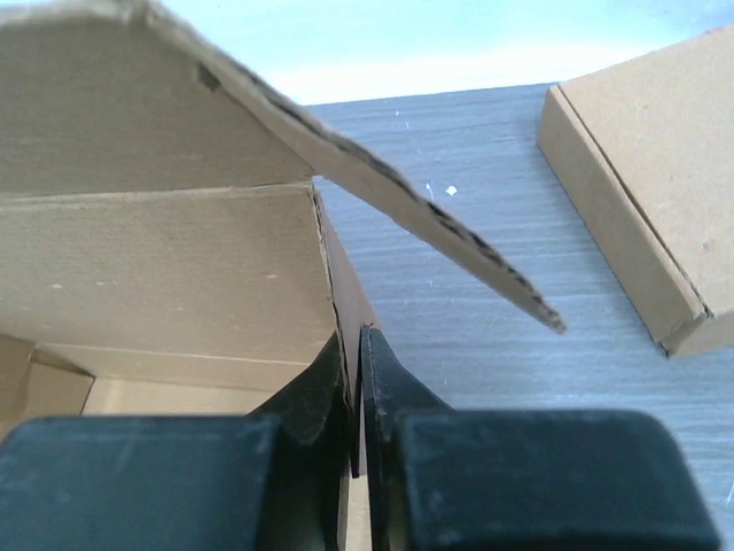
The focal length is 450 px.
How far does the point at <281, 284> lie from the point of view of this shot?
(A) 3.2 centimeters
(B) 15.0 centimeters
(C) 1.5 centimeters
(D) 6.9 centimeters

(B) 15.0 centimeters

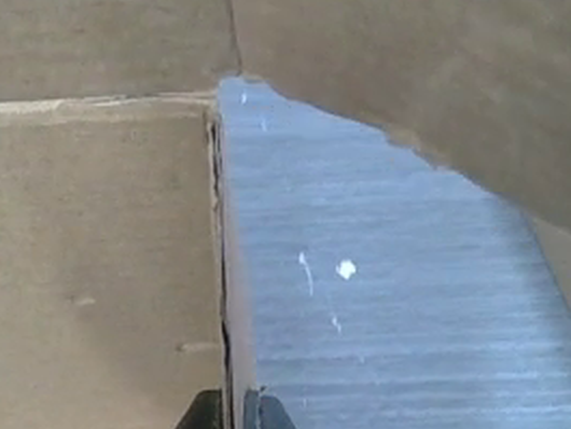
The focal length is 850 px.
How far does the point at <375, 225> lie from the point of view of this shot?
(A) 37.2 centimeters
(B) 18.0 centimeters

(A) 37.2 centimeters

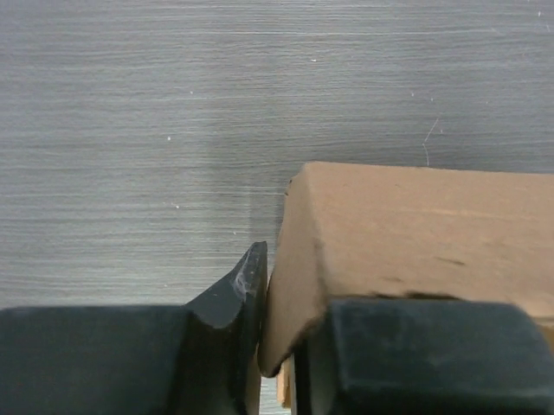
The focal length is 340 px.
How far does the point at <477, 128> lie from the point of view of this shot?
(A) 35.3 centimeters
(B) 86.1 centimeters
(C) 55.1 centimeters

(A) 35.3 centimeters

